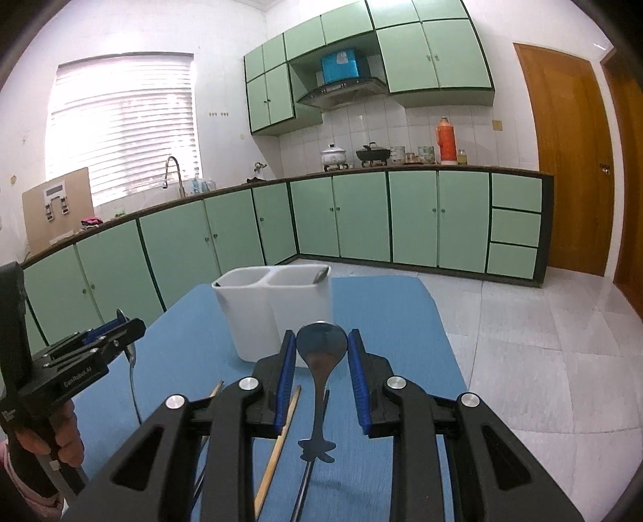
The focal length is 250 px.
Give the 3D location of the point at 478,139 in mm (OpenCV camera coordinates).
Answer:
(1298, -1115, 1505)

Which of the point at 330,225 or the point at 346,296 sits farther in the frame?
the point at 330,225

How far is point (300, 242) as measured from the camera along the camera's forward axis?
233.8 centimetres

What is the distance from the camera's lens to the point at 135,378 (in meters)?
0.293

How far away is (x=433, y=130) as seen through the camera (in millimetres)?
1702

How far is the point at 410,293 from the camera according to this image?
46.6 centimetres

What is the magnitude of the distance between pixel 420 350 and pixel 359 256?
1738mm

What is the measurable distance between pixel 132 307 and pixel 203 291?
103.7 centimetres

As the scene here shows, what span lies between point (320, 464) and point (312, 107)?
2637mm

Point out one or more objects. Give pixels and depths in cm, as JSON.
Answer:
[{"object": "dark steel spoon", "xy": [321, 345], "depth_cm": 11.9}, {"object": "blue mat", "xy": [401, 314], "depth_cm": 40.6}]

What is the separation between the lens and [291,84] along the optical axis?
180.7 cm

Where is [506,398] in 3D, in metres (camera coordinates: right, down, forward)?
(0.693, 0.463, 0.642)

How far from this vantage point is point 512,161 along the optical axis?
1.400 m

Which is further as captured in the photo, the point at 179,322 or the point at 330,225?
the point at 330,225

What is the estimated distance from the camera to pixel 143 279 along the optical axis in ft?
4.022

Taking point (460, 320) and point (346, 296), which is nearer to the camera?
point (346, 296)

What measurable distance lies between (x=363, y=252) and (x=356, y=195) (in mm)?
465

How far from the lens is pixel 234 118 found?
2.084m
